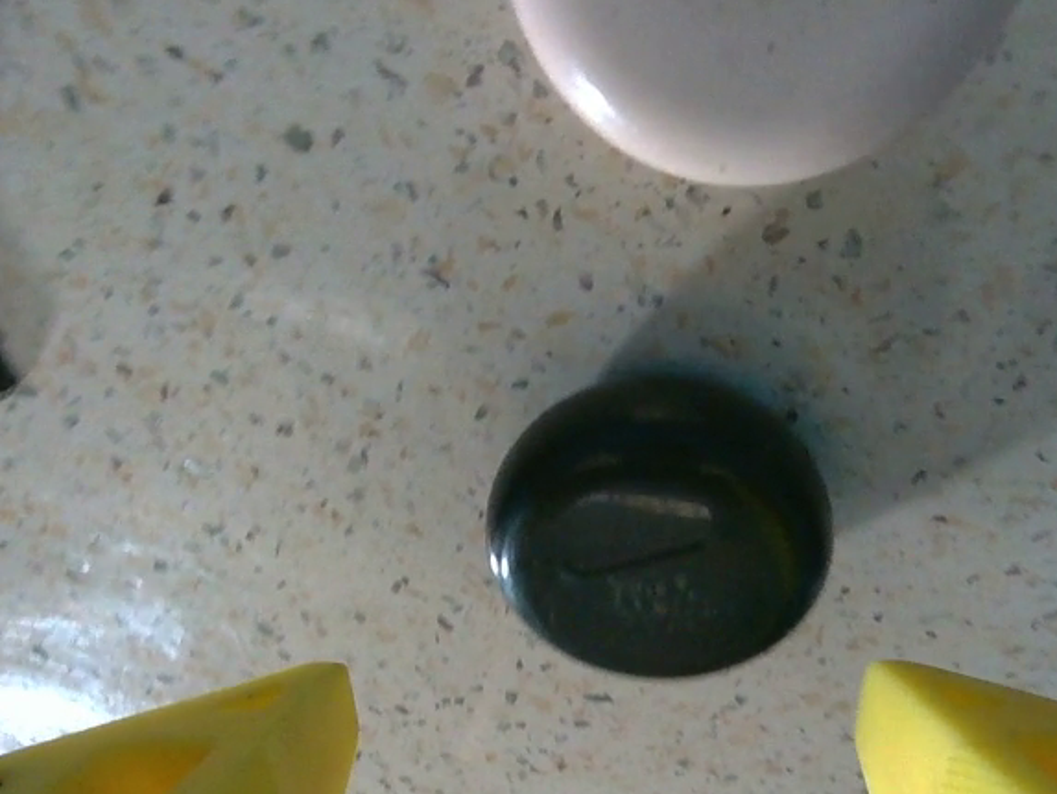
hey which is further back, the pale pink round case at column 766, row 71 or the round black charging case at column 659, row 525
round black charging case
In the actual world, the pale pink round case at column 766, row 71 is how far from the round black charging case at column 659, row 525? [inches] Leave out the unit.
2
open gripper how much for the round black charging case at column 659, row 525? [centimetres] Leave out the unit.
5
